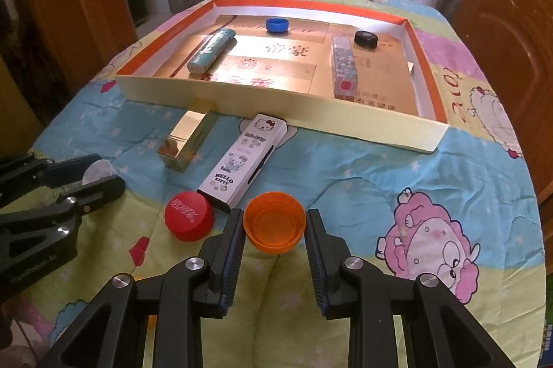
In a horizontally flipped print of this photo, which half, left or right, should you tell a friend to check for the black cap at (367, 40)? Left.
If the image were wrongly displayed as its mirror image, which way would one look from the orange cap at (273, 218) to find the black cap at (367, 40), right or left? Left.
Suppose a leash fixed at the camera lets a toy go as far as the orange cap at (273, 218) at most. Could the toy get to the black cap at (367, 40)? No.
